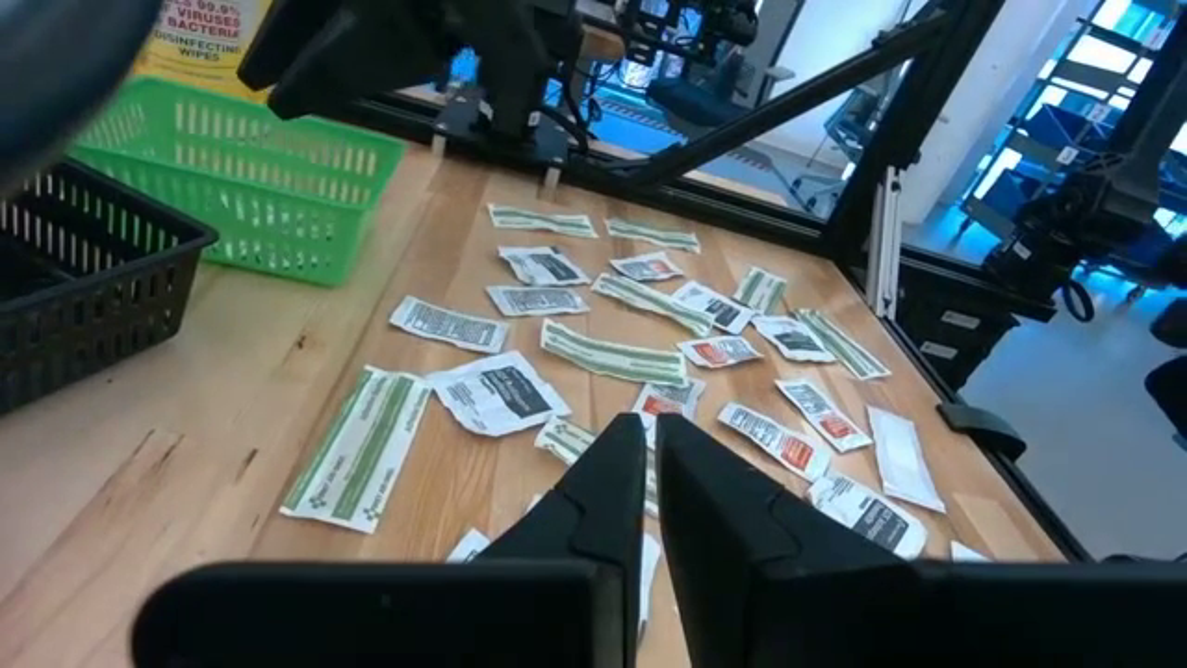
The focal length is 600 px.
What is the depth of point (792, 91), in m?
0.569
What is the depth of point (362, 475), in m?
0.239
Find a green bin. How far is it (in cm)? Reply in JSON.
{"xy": [208, 132], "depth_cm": 37.8}
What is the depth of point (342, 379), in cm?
28.0
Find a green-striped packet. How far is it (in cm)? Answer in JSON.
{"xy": [340, 492], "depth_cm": 23.0}
